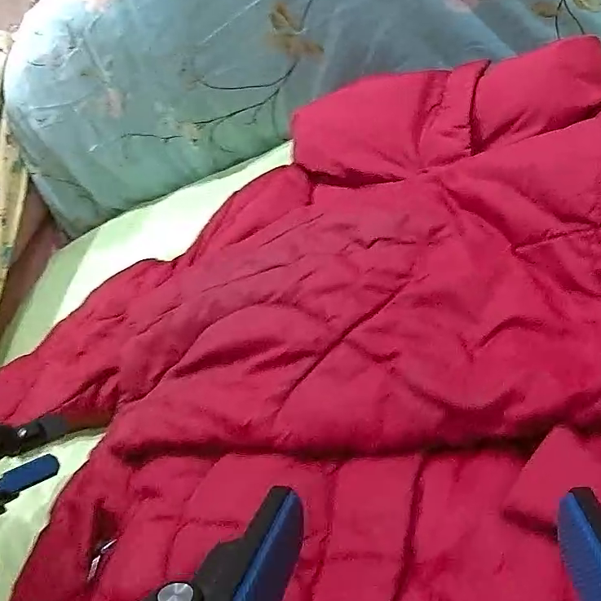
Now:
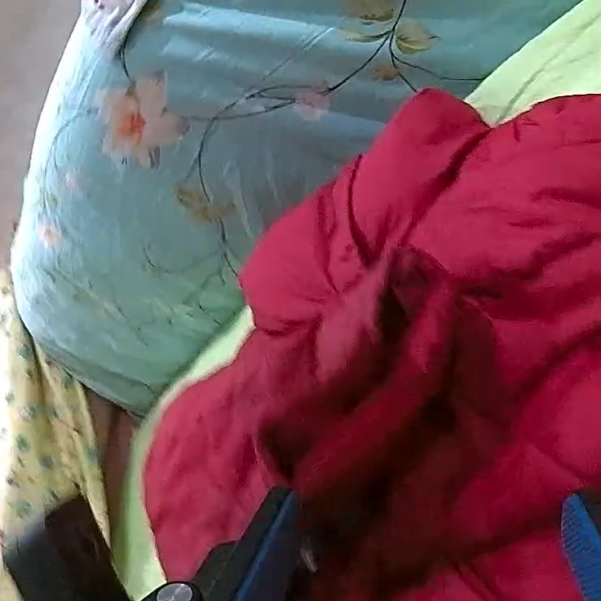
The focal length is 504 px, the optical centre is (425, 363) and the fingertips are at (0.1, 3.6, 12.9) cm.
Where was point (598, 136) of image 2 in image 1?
out of view
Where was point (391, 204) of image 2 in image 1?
[526, 107]
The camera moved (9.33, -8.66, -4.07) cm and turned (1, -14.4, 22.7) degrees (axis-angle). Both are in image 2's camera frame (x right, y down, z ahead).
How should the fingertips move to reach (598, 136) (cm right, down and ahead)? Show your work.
Match in image 1: out of view, so can't triangulate
Depth ≈ 19.6 cm
Right of the camera ≈ 7.6 cm
Down from the camera ≈ -10.0 cm
Offset = (right, down, depth) - fingertips = (7.6, -10.0, 19.6) - (0.1, 3.6, 12.9) = (7.5, -13.6, 6.7) cm
Between the fingers? no
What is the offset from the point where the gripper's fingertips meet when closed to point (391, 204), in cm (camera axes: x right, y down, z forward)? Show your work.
Match in image 1: (526, 107)
Lens distortion: large, but it has little effect on this depth
Corrected for the turn = (526, 107) rotated by (-1, 14.4, -22.7) degrees = (547, 58)
Parallax in x = 547 - 391 = 156 px
Pixels from centre = 547 - 425 = 122 px
Depth = (focal length * move right - pixels from centre * move ahead) / parallax = (504 * 9.33 - 122 * (-4.07)) / 156 = (4702.32 - (-496.54)) / 156 = 5198.86 / 156 = 33.3 cm
Right of the camera ≈ -2.3 cm
Down from the camera ≈ -10.9 cm
Offset = (right, down, depth) - fingertips = (-2.3, -10.9, 33.3) - (0.1, 3.6, 12.9) = (-2.4, -14.5, 20.4) cm
Between the fingers? no
